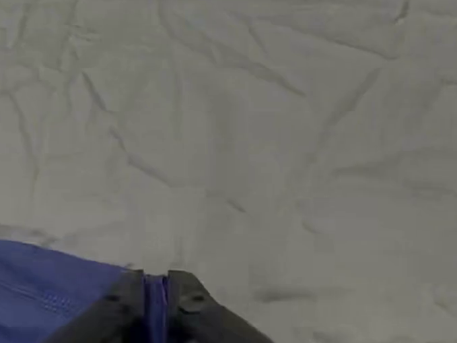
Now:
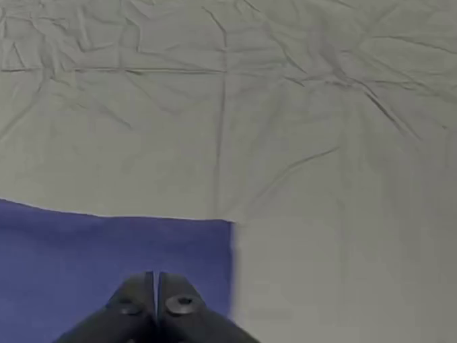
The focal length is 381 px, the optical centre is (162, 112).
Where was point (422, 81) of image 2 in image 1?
[396, 278]
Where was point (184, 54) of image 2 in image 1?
out of view
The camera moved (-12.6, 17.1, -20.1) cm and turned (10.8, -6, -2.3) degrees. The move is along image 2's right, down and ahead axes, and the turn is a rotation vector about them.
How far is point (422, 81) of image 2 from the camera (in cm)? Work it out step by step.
Match in image 1: (396, 278)
Lens distortion: too large to triangulate
Estimated depth ≈ 35.1 cm
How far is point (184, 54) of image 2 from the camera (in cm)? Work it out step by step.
Match in image 1: out of view, so can't triangulate
Estimated depth ≈ 41.9 cm
